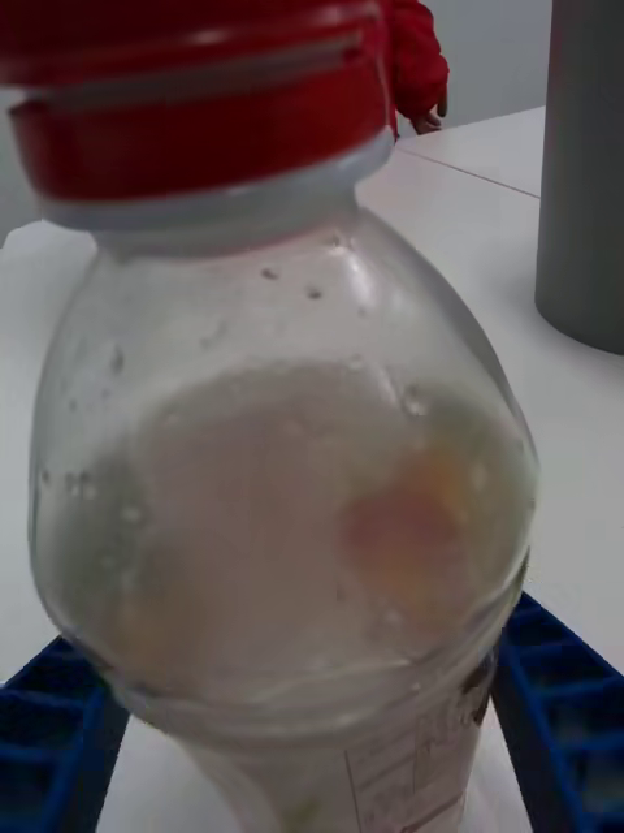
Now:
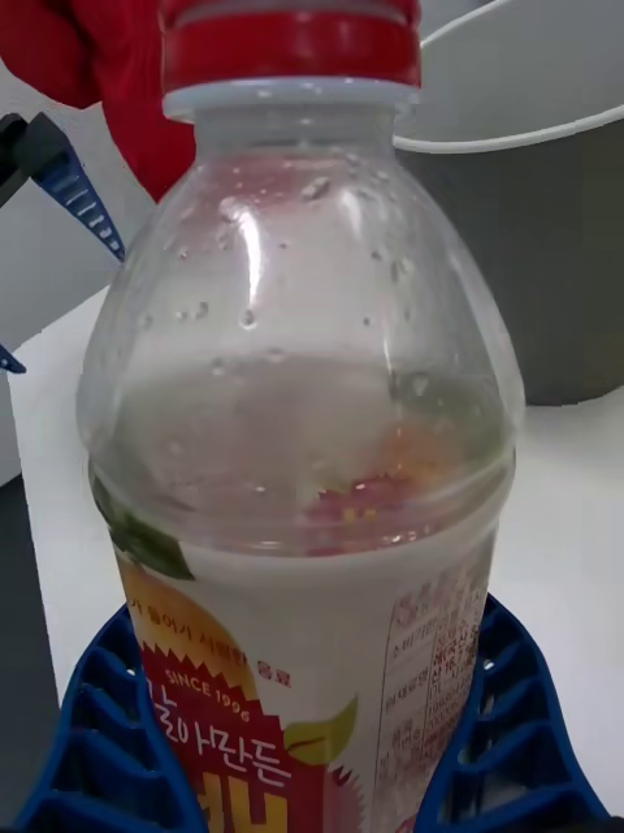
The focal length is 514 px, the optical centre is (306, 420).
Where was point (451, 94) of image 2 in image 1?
out of view
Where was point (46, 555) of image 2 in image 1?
out of view
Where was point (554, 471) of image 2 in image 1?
out of view
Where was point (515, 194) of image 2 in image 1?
out of view
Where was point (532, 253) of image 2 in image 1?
out of view
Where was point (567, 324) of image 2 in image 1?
out of view
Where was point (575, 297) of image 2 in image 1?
out of view
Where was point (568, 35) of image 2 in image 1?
out of view
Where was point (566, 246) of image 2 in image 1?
out of view
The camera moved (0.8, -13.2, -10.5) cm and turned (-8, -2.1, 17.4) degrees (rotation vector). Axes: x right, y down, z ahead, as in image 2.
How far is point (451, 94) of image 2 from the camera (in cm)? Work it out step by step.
Same point in image 1: out of view, so can't triangulate
Depth by eye ≈ 37.1 cm
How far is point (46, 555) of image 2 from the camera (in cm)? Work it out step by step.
Same point in image 1: out of view, so can't triangulate
Depth by eye ≈ 48.4 cm
